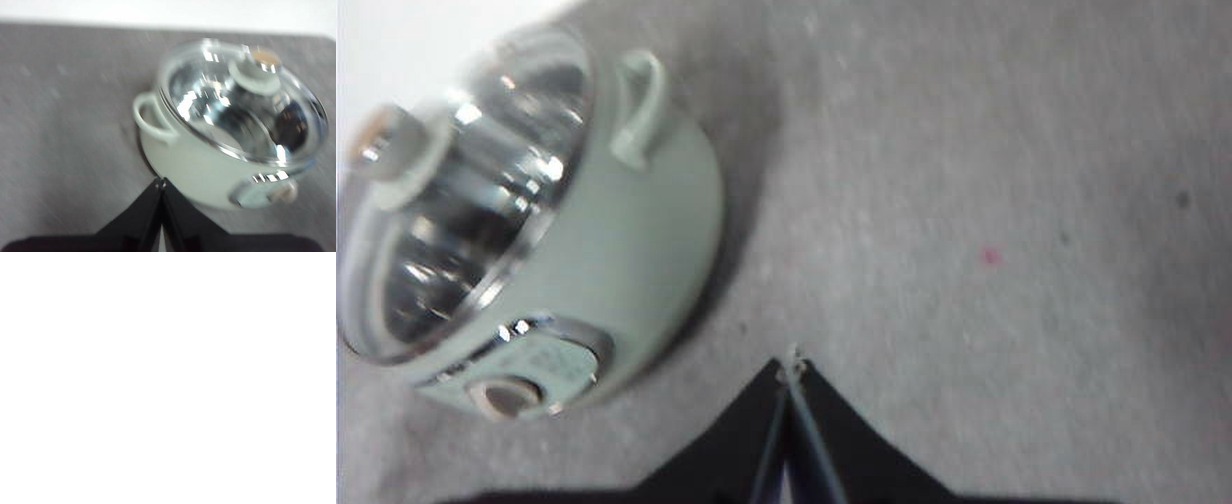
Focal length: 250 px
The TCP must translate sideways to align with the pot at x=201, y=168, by 4.8 cm right.
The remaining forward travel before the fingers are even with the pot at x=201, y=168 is 16.4 cm.
